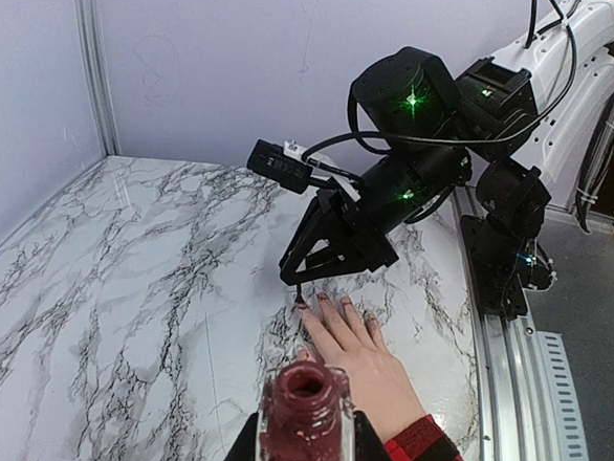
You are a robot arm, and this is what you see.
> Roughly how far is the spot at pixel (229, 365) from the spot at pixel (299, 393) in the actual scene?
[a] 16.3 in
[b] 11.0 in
[b]
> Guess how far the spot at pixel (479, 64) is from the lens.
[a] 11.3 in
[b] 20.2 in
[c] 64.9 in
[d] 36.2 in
[a]
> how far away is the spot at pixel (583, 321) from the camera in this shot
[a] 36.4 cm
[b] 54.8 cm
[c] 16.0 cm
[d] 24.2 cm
[a]
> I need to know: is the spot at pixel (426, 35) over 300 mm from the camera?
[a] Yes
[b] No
[a]
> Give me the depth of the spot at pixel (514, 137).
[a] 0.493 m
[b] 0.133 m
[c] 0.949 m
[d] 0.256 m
[d]
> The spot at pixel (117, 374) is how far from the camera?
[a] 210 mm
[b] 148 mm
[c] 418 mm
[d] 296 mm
[d]
